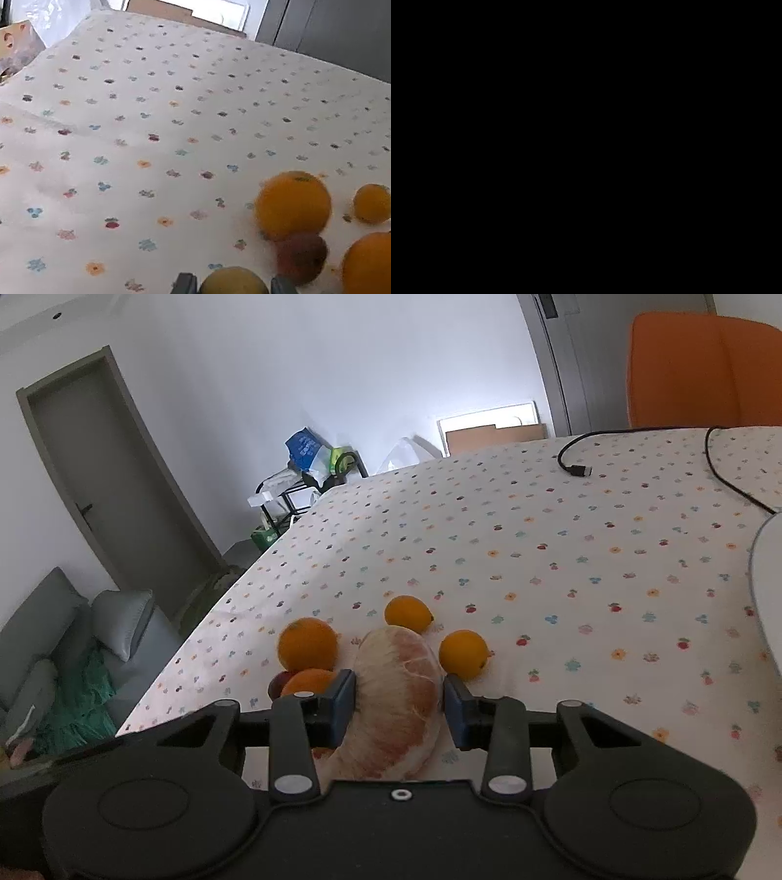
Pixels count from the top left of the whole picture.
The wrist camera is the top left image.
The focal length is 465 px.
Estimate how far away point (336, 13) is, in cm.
165.0
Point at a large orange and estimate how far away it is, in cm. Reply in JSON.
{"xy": [385, 277], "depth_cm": 19.5}
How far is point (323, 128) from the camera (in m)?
0.379
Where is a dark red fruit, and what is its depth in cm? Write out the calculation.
Position in the image: (302, 255)
Opposite edges: (275, 264), (327, 254)
Apparent size = √((327 − 275)² + (264 − 254)²) = 53 px
Physical size ≈ 2.5 cm
Depth = focal length × physical size / apparent size = 465 × 2.5 / 53 = 21.9 cm
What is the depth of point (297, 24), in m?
1.676
